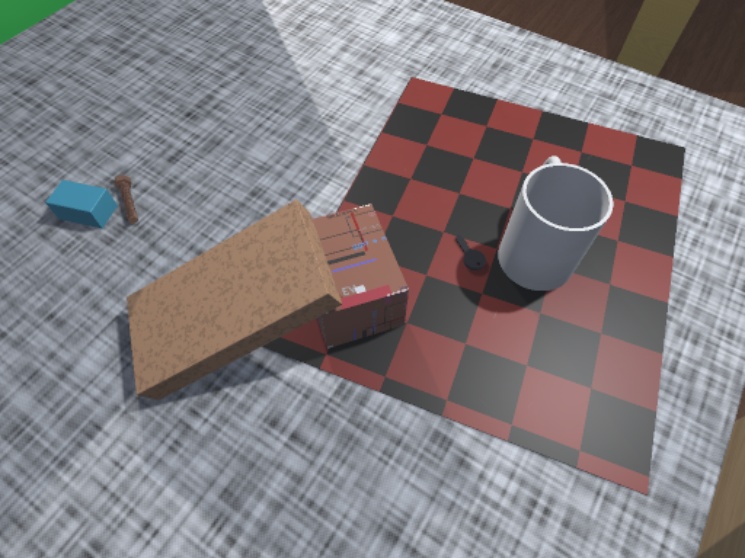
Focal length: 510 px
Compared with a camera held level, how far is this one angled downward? 59°
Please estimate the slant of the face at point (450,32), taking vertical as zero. 90°
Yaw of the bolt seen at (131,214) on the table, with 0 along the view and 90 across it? 25°
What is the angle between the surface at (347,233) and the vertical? 90°
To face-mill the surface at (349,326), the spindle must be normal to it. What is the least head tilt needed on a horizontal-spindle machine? 0°
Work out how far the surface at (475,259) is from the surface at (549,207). 8.7 cm
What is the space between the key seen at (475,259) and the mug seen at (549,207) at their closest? 1.4 cm
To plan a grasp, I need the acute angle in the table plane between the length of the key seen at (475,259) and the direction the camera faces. 43°
